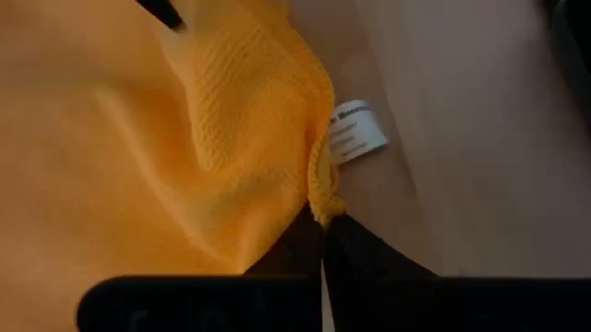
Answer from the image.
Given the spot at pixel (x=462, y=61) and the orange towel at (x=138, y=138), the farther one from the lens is the orange towel at (x=138, y=138).
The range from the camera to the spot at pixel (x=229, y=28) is 0.095 m.
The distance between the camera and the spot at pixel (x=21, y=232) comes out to 0.156 m.
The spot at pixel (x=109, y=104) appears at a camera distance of 0.149 m.
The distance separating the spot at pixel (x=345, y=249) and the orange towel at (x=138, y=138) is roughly 0.113 m.
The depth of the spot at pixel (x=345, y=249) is 0.071 m.
